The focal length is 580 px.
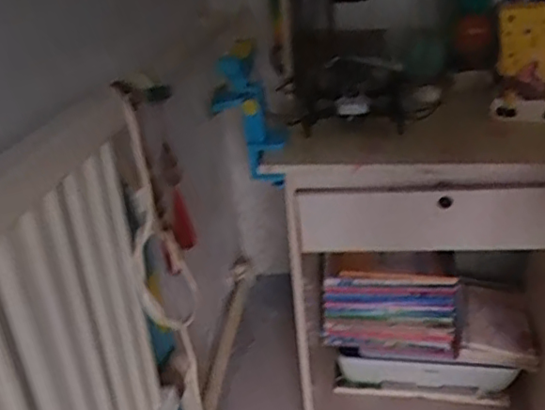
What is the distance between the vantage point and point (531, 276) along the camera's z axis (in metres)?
1.39

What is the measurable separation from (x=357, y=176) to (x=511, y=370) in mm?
684

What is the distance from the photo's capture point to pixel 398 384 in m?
1.45

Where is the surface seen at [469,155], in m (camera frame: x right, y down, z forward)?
(0.337, -0.084, 1.001)

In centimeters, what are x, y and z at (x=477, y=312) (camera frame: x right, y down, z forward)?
(46.1, 24.2, 131.4)

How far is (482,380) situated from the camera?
4.418ft

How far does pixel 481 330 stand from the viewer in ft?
4.29

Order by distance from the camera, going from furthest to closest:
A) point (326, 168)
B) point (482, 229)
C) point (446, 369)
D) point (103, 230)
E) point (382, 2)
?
point (446, 369)
point (382, 2)
point (482, 229)
point (326, 168)
point (103, 230)

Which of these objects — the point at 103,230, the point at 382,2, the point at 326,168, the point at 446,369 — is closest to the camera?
the point at 103,230

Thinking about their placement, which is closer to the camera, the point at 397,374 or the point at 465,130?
the point at 465,130

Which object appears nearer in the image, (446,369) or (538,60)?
(538,60)

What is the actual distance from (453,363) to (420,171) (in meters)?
0.61

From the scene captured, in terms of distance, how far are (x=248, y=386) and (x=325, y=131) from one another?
78.8 centimetres

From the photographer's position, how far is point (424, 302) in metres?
1.32

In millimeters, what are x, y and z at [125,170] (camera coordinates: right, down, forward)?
(-197, -46, 783)

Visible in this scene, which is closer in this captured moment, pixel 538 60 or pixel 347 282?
pixel 538 60

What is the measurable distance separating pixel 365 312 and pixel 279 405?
30.0 centimetres

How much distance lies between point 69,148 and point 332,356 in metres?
1.07

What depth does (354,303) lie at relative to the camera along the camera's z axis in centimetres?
133.4

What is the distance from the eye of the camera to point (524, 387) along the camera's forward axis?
4.302 ft

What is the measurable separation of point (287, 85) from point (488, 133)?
40.8 cm

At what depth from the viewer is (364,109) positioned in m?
1.00

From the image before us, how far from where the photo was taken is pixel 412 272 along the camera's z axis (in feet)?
4.28
